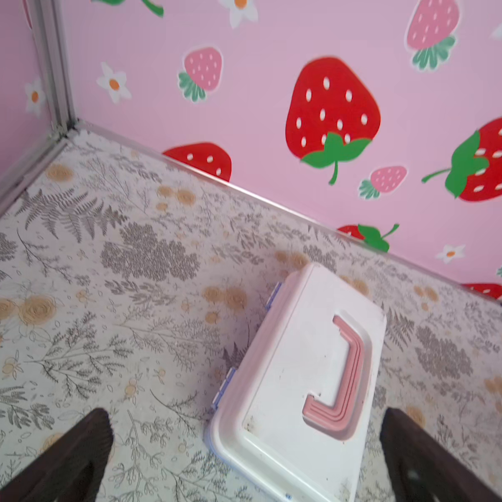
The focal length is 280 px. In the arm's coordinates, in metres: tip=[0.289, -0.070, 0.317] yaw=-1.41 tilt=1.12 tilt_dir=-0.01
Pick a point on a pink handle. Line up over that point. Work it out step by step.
Pink handle: pixel (328, 419)
Where the gripper would land: (154, 465)
Error right in the image: about 0.163 m
Error up in the image: about 0.035 m
Image right, in the arm's axes = (cos(yaw), sin(yaw)) = (cos(-1.41), sin(-1.41)) = (0.160, -0.987)
Image up, in the arm's axes = (-sin(yaw), cos(yaw)) = (0.987, 0.160)
Move = error right * image right + error up * image up = 0.163 * (0.160, -0.987) + 0.035 * (0.987, 0.160) = (0.061, -0.155) m
New position = tip + move = (0.289, -0.070) + (0.061, -0.155) = (0.350, -0.225) m
Length of the move = sqrt(0.061^2 + (-0.155)^2) = 0.167 m
Lined up before moving (within 0.02 m)? 0.167 >= 0.02, so no
